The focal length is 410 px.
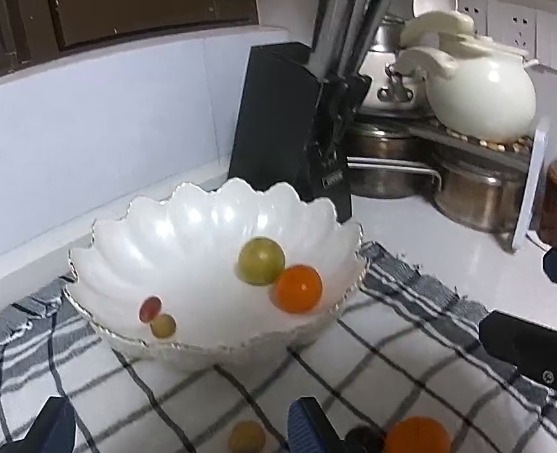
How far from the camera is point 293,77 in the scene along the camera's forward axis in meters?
0.428

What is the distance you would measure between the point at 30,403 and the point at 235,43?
53.4 cm

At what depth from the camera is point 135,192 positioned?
51.1 centimetres

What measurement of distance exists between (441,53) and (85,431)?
51.0 cm

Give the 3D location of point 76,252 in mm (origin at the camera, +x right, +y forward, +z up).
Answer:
(-195, 360, -22)

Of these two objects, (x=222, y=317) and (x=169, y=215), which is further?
(x=169, y=215)

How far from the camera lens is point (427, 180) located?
2.166 ft

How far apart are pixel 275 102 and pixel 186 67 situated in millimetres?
146

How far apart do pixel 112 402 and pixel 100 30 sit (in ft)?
1.499

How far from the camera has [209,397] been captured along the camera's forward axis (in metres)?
0.299

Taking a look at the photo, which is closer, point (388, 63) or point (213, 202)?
point (213, 202)

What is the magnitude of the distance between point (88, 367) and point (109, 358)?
21 millimetres

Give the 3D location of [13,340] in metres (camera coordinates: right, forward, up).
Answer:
(-0.271, 0.341, -0.112)

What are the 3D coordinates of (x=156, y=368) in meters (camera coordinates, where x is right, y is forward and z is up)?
(-0.104, 0.323, -0.122)

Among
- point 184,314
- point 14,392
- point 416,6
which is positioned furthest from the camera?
point 416,6

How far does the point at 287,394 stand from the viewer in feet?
0.996

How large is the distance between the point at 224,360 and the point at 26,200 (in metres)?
0.299

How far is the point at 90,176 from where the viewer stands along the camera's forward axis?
45.2 cm

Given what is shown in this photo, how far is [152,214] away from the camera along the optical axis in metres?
0.462

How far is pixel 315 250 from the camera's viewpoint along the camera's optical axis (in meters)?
0.432

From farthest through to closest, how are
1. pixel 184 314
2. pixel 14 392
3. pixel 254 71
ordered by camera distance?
pixel 254 71 > pixel 184 314 > pixel 14 392

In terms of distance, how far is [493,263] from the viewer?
1.558 feet

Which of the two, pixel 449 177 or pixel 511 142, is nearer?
pixel 511 142
